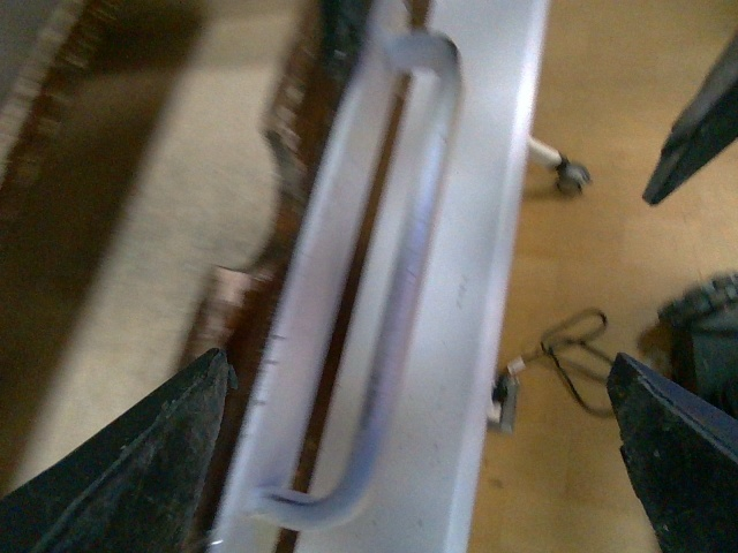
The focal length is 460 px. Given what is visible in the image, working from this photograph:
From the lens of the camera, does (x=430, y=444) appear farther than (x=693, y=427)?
Yes

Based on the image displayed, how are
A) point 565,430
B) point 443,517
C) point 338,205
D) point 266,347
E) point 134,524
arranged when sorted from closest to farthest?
point 134,524, point 266,347, point 338,205, point 443,517, point 565,430

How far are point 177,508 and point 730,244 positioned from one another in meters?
1.141

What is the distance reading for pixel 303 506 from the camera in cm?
12.4

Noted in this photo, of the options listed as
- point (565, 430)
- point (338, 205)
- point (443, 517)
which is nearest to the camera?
point (338, 205)

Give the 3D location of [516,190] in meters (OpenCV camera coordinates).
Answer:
(0.103, -0.065, 0.321)

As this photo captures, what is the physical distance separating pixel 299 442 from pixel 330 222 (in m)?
0.072

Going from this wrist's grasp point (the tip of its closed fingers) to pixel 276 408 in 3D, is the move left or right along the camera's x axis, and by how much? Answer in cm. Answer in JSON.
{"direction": "left", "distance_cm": 3.5}

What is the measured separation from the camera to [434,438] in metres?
0.276

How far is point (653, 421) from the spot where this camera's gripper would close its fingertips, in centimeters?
4.7

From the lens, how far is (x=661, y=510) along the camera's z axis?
8.2 centimetres

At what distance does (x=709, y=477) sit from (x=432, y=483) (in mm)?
215

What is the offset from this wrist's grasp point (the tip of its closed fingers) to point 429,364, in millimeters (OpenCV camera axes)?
(30, 31, 191)

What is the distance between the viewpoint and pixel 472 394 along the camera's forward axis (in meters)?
0.277

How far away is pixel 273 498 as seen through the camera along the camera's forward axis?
0.413 ft

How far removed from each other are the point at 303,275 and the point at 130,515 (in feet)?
0.266

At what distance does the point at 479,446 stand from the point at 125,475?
23.8 centimetres

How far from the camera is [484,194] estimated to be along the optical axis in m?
0.322

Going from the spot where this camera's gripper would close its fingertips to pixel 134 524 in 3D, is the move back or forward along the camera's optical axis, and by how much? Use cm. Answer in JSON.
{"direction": "back", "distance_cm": 3.3}

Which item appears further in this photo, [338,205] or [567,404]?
[567,404]

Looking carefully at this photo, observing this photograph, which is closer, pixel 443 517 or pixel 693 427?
pixel 693 427

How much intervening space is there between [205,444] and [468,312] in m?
0.228

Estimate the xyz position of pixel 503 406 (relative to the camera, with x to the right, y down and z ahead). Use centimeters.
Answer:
(27.7, 25.4, 94.7)

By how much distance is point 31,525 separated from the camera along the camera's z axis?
56mm

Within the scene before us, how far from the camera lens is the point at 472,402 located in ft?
0.904

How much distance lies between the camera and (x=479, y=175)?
328 millimetres

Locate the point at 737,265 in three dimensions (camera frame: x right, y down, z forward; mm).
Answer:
(731, -35, 903)
